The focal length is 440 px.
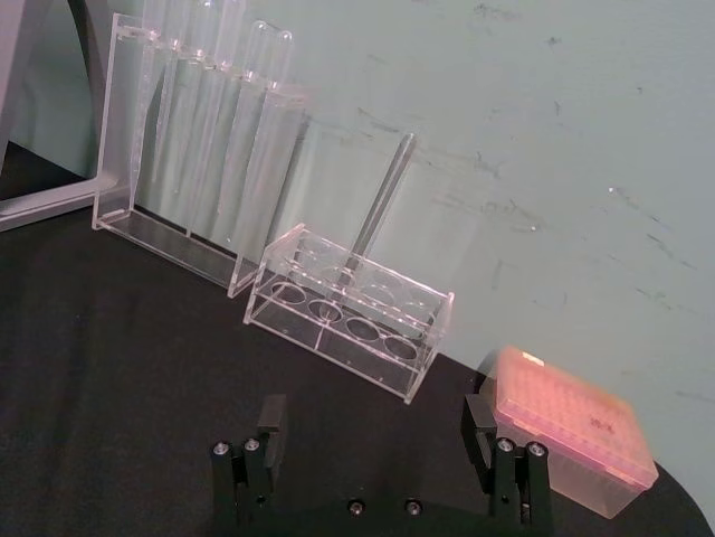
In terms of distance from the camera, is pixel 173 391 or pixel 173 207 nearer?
pixel 173 391

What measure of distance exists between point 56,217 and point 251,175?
18.5 cm

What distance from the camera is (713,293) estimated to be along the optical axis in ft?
1.158

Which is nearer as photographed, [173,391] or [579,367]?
[173,391]

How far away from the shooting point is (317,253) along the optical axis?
43.9 cm

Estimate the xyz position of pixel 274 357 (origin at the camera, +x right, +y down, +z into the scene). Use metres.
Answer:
(-0.064, 0.071, 0.350)

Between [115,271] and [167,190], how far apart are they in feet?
0.419

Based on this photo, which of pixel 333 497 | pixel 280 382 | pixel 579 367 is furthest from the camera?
pixel 579 367

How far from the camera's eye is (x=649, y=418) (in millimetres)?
409

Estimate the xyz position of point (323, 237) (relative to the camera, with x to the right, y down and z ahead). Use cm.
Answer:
(-3.1, -3.1, 43.5)

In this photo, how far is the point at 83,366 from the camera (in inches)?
11.02

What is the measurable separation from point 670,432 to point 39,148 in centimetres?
72.6

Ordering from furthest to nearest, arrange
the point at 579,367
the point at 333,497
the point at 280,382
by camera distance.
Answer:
1. the point at 579,367
2. the point at 280,382
3. the point at 333,497

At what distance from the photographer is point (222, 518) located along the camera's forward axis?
0.389 feet

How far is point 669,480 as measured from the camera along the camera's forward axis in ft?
1.333

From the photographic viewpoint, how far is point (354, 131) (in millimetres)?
390

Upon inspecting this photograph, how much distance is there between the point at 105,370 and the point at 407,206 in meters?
0.270

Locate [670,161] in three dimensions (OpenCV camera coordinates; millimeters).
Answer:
(238, -81, 328)

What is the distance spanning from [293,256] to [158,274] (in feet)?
0.412

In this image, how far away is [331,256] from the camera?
43.6 cm

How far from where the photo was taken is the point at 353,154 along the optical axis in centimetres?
39.8

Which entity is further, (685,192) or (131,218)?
(131,218)

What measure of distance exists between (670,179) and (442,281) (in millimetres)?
197
